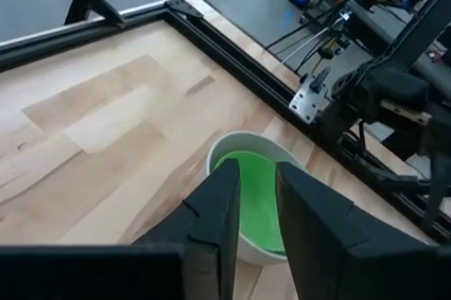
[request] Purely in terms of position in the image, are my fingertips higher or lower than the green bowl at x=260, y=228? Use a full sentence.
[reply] In the image, the fingertips appear higher than the green bowl at x=260, y=228.
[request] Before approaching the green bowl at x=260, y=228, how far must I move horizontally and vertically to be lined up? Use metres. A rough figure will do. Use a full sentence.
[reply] To point right at the green bowl at x=260, y=228, I need to shift 0.03 metres right and 0.20 metres down.
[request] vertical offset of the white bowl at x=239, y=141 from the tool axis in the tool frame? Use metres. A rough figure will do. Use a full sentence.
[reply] The up/down offset of the white bowl at x=239, y=141 from the tool axis, in the end effector's frame, is 0.11 metres down.
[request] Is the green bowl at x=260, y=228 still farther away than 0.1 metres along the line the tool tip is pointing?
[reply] Yes
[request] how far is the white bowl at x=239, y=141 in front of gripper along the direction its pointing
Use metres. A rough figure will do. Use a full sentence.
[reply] Only counting the approach direction, the white bowl at x=239, y=141 is forward of the fingertip plane by 0.27 metres.
